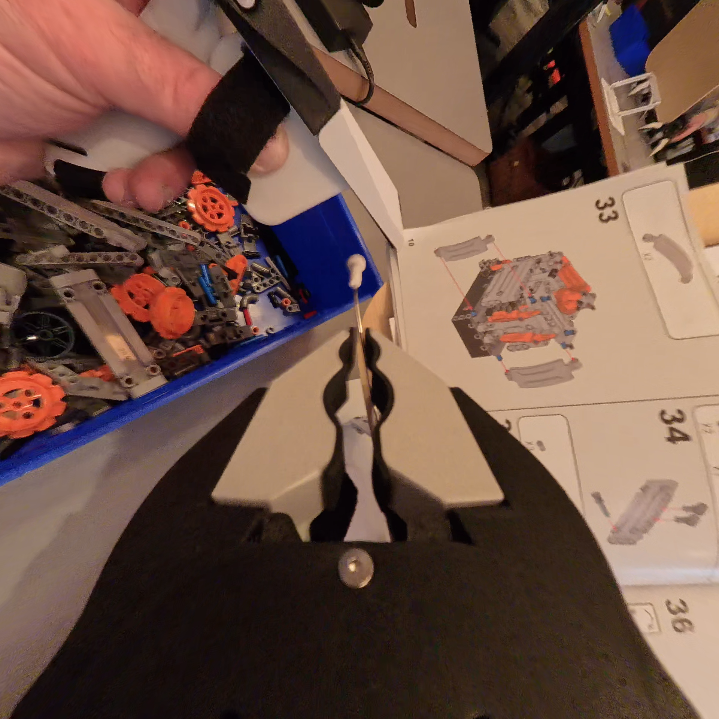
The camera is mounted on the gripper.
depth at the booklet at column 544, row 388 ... 13.2 centimeters
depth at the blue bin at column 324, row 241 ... 27.1 centimeters
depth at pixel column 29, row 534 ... 19.2 centimeters
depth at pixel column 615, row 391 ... 12.5 centimeters
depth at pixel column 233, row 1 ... 8.5 centimeters
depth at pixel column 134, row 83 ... 9.4 centimeters
